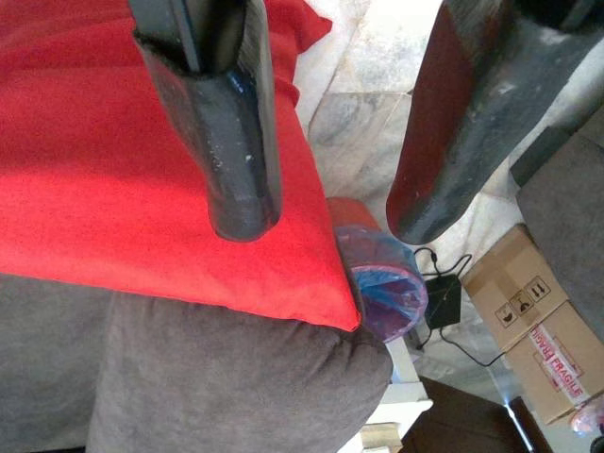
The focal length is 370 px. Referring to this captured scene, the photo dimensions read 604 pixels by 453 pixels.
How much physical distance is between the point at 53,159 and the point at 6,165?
2.3cm

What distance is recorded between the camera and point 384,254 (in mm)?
672

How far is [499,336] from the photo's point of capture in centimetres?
95.9

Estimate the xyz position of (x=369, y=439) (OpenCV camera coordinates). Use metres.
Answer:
(0.149, 0.482, 0.851)

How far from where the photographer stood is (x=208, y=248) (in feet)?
0.793

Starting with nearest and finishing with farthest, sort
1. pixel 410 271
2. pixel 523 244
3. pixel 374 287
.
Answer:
1. pixel 410 271
2. pixel 374 287
3. pixel 523 244

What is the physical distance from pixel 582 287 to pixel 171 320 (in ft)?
2.231

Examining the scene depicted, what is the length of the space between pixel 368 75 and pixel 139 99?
1.728ft

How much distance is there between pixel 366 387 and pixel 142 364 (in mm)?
192

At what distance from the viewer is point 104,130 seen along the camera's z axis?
0.231m

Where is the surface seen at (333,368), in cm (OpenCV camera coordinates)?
(2.4, 11.4, 30.7)

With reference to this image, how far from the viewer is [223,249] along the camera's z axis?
0.804ft

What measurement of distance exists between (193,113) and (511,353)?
106.9 cm

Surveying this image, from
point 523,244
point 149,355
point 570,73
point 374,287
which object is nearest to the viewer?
point 570,73

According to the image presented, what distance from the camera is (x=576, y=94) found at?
757mm

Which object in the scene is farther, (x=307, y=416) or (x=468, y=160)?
(x=307, y=416)

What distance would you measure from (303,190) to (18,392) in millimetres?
430

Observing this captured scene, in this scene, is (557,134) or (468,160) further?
(557,134)

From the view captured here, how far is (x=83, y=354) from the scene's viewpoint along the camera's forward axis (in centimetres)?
41.7

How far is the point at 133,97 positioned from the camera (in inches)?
10.08

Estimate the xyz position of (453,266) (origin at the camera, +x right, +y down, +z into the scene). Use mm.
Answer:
(427, 103, 1064)

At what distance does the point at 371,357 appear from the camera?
326mm

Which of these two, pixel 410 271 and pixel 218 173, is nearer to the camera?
pixel 218 173
